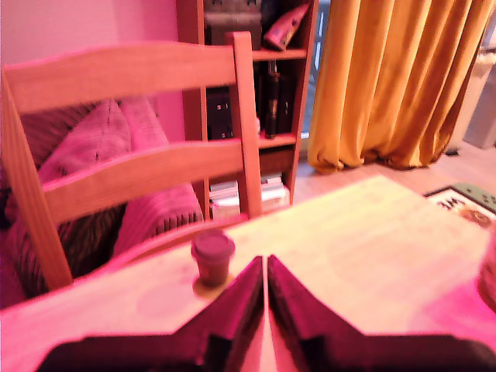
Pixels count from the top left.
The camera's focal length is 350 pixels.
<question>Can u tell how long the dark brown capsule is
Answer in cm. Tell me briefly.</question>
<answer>Best guess, 5 centimetres.</answer>
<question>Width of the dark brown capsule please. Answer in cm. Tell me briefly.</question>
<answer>3 centimetres wide.</answer>
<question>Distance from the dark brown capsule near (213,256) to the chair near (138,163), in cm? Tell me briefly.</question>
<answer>My estimate is 23 centimetres.</answer>
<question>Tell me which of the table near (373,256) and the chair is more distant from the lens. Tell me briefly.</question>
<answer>The chair is more distant.</answer>
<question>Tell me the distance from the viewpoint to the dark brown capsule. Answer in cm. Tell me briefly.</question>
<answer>Around 28 centimetres.</answer>
